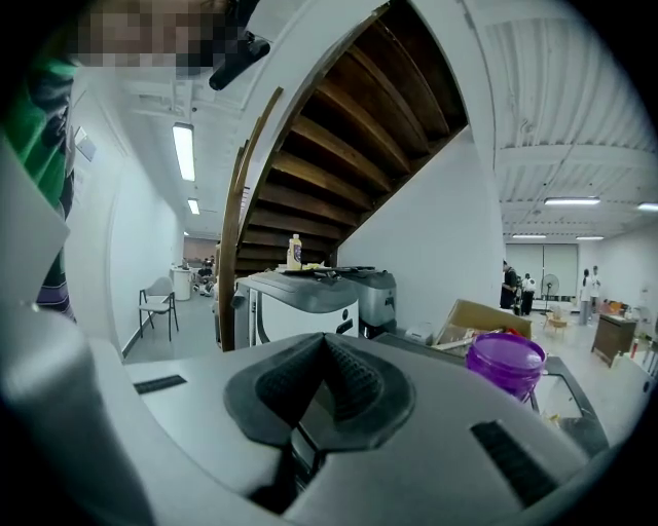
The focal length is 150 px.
Input: Given 50 centimetres, is the staircase at (338, 154) nearer the camera than that? (Y/N)
Output: N.
Input: Report the depth value at point (184, 289).
Output: 307 centimetres.
Input: Let me know the depth of point (244, 236).
Output: 142 centimetres.
Input: So which is further, point (313, 246) or point (452, 235)?
Output: Point (313, 246).
Input: What distance separates the staircase at (338, 154) from point (184, 289)?
Output: 445 centimetres.
Input: What depth does the camera see point (371, 155) at?
Output: 119 centimetres.
Input: How far from the camera would you say point (431, 187) is?
Output: 125 centimetres.
Input: Straight-line distance, point (313, 246) to point (431, 187)?
Output: 153 centimetres.
